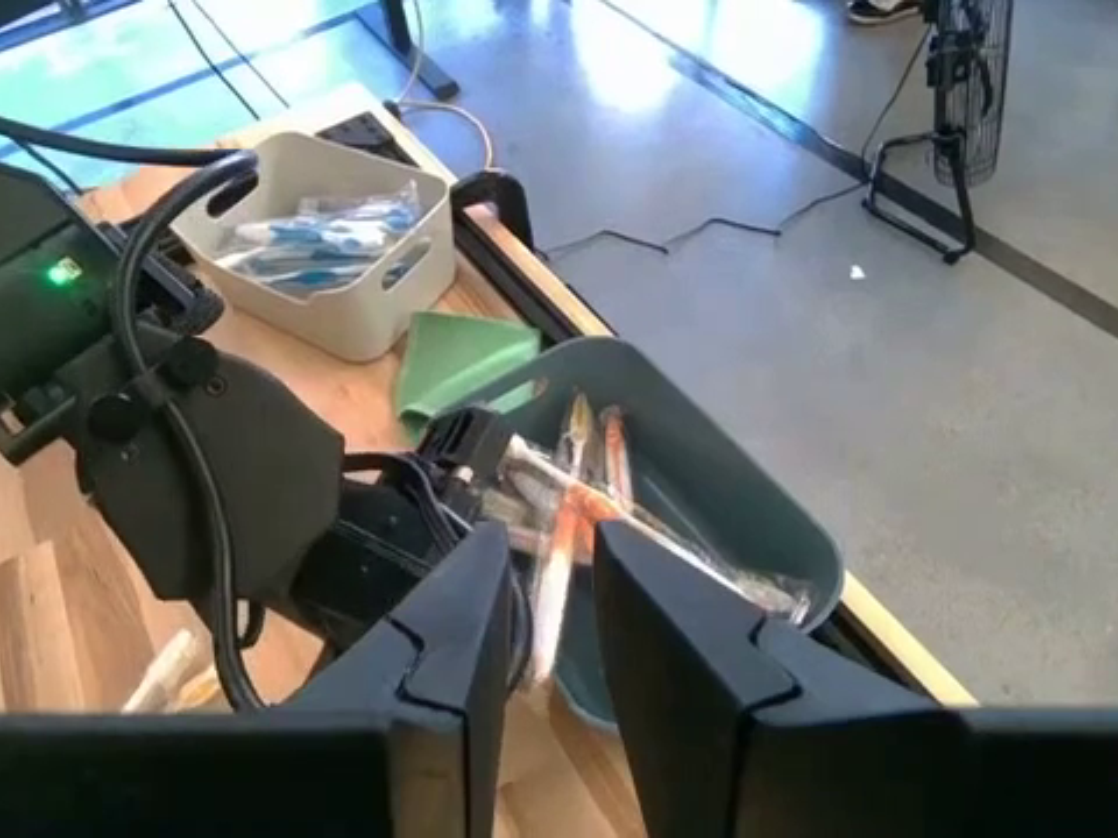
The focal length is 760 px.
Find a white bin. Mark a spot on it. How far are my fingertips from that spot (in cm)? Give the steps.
Where the fingertips would meet: pixel (562, 547), depth: about 10.9 cm
White bin: pixel (352, 317), depth: about 52.1 cm
Forward = object depth - fingertip depth = 52.1 - 10.9 = 41.2 cm
Right of the fingertips: about -10.5 cm
Down from the fingertips: about -8.8 cm
Total distance = sqrt(forward^2 + right^2 + down^2) = sqrt(41.2^2 + (-10.5)^2 + (-8.8)^2) = 43.4 cm
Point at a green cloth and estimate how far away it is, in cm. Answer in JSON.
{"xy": [466, 350], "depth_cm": 53.6}
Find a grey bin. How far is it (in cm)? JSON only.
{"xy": [699, 480], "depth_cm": 41.6}
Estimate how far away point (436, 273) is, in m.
0.569
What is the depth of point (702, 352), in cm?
162.0
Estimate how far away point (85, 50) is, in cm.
299.1
